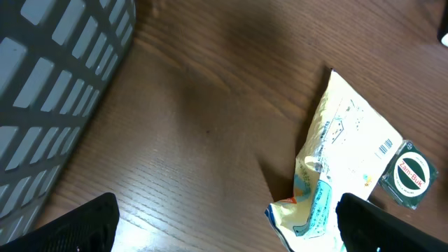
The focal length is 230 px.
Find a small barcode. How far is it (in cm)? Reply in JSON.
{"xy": [385, 147], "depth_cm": 26.3}
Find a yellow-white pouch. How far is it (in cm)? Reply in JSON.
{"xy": [353, 140], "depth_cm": 24.8}
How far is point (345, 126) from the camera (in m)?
0.243
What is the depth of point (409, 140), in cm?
31.6
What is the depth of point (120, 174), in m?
0.249
